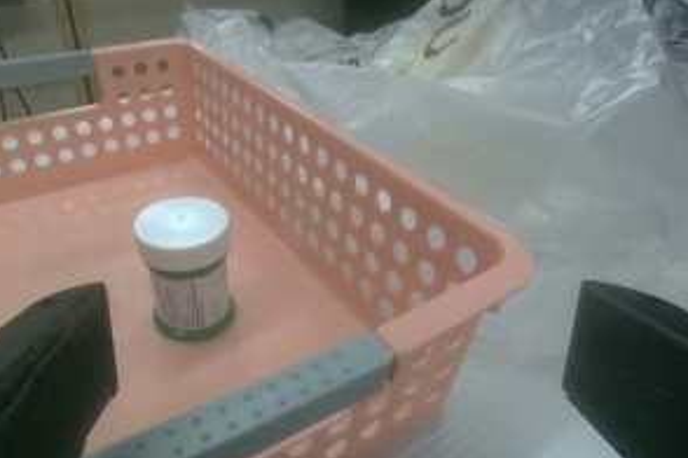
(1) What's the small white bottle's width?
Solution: 3.1 cm
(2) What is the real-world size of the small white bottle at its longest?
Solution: 6.5 cm
